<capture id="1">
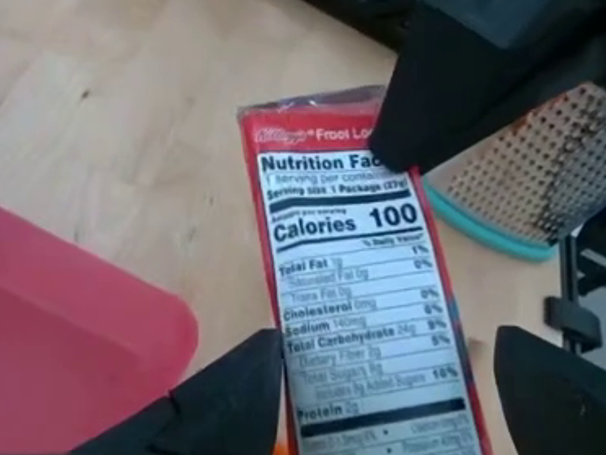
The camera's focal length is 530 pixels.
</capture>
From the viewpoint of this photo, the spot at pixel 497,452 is 13.1 in away.
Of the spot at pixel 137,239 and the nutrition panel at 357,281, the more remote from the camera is the spot at pixel 137,239.
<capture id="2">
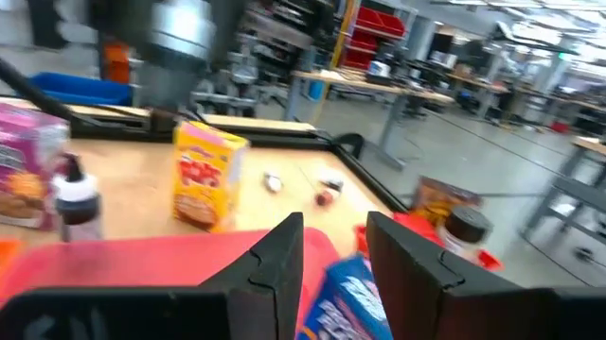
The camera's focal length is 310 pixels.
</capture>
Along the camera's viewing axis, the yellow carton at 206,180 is 14.0 in out.
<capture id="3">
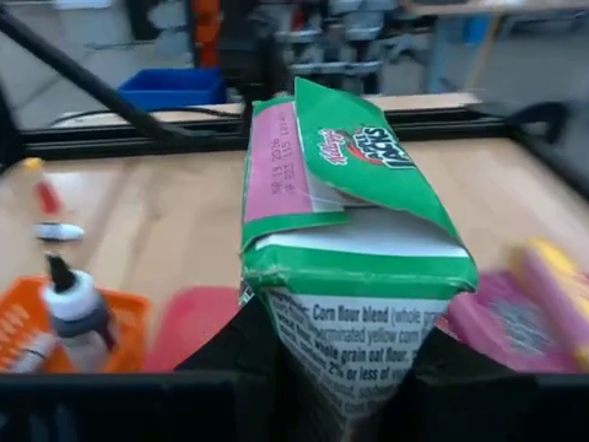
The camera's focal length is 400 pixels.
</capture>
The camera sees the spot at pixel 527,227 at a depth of 16.8 in.
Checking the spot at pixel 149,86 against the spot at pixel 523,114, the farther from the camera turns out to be the spot at pixel 149,86.
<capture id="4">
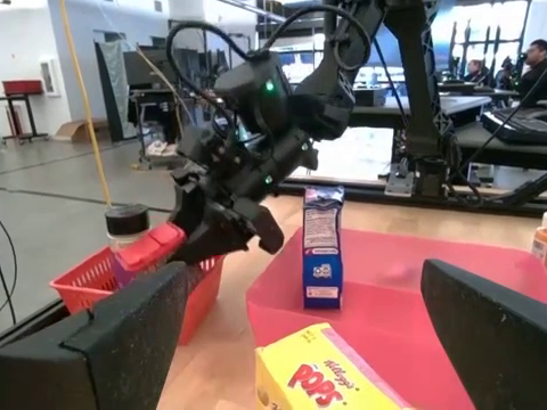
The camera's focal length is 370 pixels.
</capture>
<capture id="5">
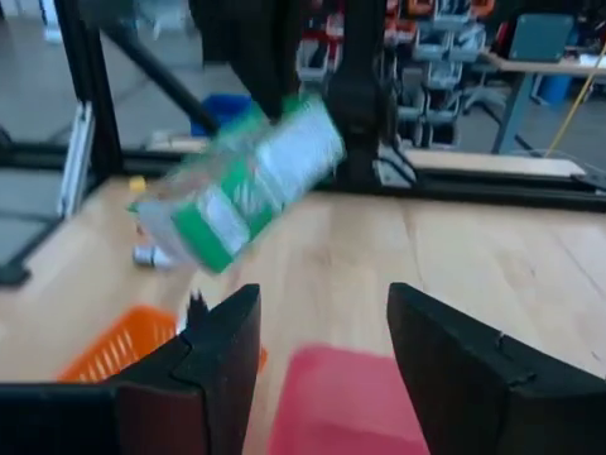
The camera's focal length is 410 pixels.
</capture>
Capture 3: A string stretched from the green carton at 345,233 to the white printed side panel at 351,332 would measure 0.7 in.
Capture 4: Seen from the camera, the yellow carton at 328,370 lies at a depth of 6.1 in.
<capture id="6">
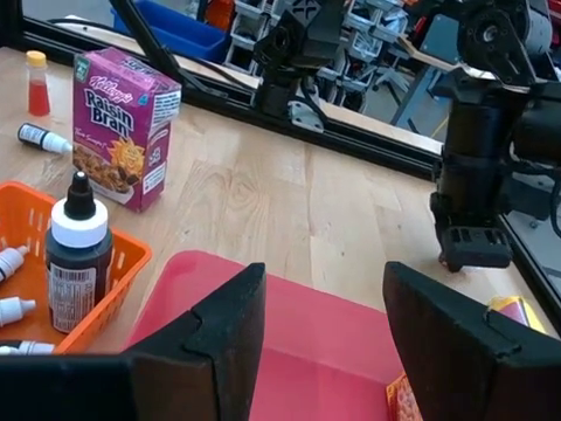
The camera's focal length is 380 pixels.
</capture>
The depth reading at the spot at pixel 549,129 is 11.5 in.
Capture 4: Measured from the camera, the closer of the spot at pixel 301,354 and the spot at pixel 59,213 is the spot at pixel 301,354.
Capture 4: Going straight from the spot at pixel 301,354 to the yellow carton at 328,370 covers 0.6 in.
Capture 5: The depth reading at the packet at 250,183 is 9.0 in.
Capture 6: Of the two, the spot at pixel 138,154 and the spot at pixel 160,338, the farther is the spot at pixel 138,154.
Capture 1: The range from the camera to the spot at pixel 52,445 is 9.7 in.
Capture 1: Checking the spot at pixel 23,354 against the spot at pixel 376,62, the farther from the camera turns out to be the spot at pixel 376,62.
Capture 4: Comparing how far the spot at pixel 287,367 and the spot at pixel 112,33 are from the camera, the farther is the spot at pixel 112,33.
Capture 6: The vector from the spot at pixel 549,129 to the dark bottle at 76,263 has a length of 13.8 in.
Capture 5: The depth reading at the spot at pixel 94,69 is 20.0 in.
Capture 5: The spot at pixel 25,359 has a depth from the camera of 12.5 in.
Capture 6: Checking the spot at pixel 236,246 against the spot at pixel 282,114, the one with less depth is the spot at pixel 236,246.
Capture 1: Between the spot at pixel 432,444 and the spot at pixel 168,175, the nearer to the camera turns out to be the spot at pixel 432,444.
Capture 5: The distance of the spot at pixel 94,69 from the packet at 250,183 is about 16.1 in.
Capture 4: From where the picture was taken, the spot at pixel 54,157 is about 201.9 in away.
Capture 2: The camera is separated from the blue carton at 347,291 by 7.1 in.
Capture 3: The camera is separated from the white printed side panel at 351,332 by 2.5 in.
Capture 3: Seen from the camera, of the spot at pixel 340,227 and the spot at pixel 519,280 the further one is the spot at pixel 519,280.
